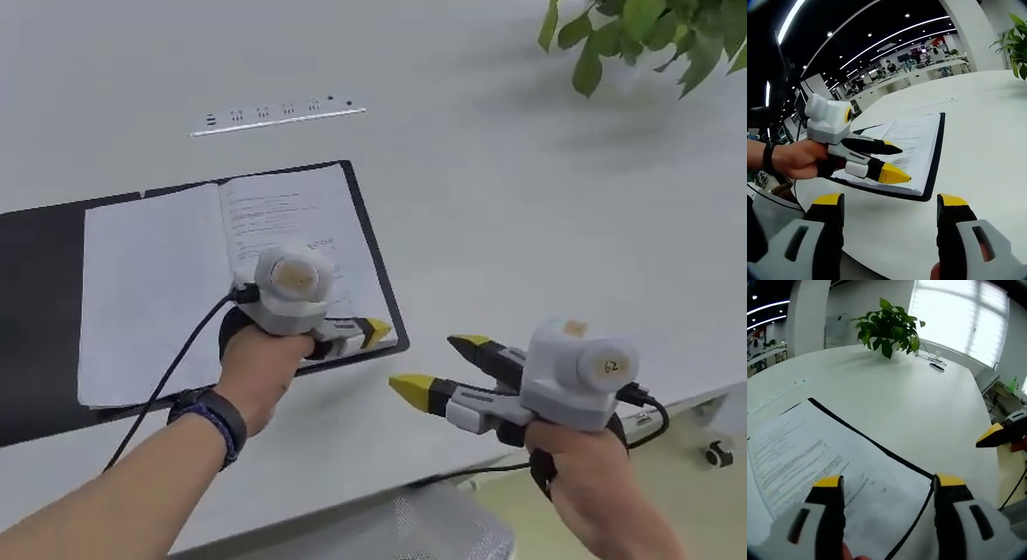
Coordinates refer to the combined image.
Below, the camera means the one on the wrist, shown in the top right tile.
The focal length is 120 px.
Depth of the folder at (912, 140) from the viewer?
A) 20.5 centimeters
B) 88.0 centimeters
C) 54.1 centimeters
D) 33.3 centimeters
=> D) 33.3 centimeters
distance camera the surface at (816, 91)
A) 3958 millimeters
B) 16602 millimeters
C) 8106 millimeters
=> A) 3958 millimeters
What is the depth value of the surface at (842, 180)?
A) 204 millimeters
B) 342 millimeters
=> B) 342 millimeters
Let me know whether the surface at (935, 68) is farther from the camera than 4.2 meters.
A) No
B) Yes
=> A) No
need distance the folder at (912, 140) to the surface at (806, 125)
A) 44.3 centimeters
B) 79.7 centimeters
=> B) 79.7 centimeters
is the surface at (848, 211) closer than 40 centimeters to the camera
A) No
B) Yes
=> B) Yes
